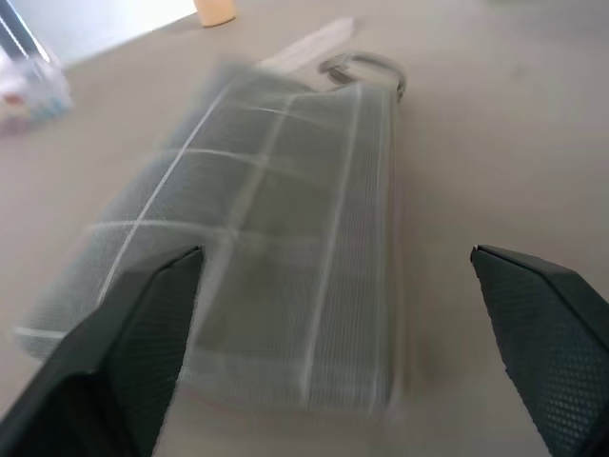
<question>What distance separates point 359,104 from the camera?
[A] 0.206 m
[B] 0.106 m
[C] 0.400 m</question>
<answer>A</answer>
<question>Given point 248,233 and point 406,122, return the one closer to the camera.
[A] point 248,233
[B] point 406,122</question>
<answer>A</answer>
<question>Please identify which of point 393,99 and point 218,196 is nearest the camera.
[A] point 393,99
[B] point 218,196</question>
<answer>B</answer>
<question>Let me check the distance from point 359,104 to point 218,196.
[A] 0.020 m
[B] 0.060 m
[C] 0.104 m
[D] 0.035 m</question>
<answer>C</answer>
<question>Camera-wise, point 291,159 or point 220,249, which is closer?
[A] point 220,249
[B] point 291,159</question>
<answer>A</answer>
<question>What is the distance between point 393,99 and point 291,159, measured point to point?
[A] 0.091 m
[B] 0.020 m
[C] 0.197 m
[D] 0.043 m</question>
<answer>A</answer>
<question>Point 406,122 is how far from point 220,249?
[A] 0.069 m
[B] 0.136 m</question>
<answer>B</answer>
